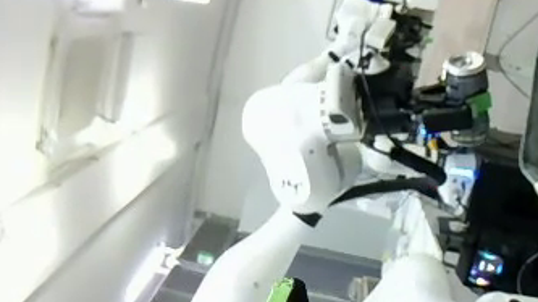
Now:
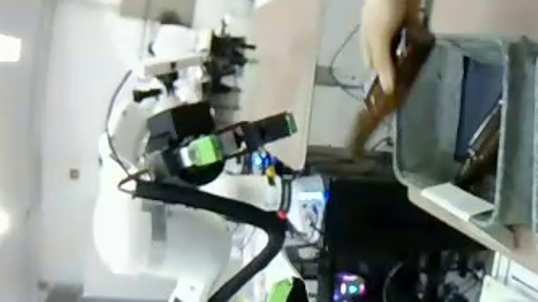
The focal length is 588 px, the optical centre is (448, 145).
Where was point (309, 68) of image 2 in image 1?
[478, 53]
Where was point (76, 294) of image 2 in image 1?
[231, 228]
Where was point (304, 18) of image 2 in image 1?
[480, 6]
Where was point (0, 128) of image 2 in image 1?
[182, 63]
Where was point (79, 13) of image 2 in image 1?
out of view
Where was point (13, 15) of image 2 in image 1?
out of view
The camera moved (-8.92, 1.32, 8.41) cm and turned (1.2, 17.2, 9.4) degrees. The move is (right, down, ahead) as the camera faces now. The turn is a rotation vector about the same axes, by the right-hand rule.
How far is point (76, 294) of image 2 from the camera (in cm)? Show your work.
In image 1: (231, 228)
Lens distortion: too large to triangulate
Depth ~ 527.3 cm
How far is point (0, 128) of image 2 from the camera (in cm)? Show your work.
In image 1: (182, 63)
Lens distortion: too large to triangulate
Depth ~ 357.6 cm
